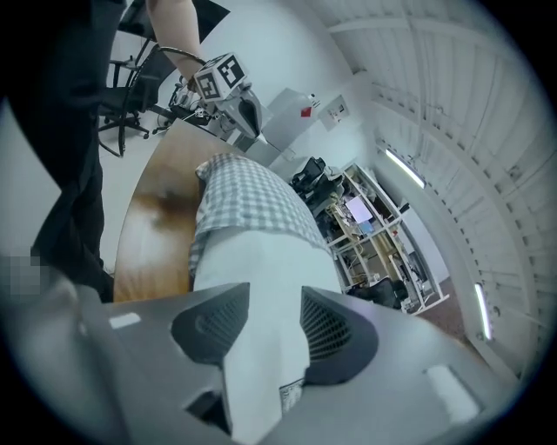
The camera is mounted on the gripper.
In this image, the depth of pixel (354, 183) is roughly two hundred seventy-eight centimetres.
The depth of pixel (313, 126) is one hundred ninety-one centimetres.
Between pixel (387, 244) and pixel (394, 174), the lens is nearest to pixel (387, 244).
The estimated depth of pixel (378, 176) from the camera is three hundred sixteen centimetres.
